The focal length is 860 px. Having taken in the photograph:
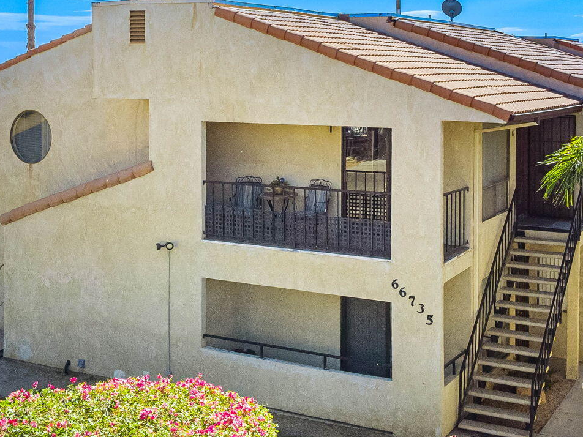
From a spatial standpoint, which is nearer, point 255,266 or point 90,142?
point 255,266

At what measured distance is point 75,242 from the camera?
59.9 ft

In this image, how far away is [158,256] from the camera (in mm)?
17251

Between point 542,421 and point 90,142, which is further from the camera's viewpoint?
point 90,142

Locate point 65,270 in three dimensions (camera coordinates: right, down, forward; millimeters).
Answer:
(-4888, 1119, 18451)

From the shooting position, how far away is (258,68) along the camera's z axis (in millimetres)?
15859

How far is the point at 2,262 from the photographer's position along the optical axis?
21.4 metres

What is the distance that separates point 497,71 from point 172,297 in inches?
331

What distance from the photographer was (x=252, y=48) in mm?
15864

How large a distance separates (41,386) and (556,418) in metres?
10.1

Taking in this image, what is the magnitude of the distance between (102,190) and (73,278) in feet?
6.97

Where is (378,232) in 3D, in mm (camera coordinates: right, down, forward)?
(1630, 246, 16143)

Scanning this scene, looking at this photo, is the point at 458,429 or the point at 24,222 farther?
the point at 24,222

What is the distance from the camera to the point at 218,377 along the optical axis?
669 inches

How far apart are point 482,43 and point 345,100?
7.42 meters

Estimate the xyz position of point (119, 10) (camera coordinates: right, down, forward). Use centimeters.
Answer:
(-357, -430, 1738)

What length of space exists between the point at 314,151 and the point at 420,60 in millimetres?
2790

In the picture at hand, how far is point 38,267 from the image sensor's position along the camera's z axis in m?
18.8

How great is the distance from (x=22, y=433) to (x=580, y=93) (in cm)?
1417

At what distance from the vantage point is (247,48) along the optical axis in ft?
52.2

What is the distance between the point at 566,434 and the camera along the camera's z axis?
50.3ft
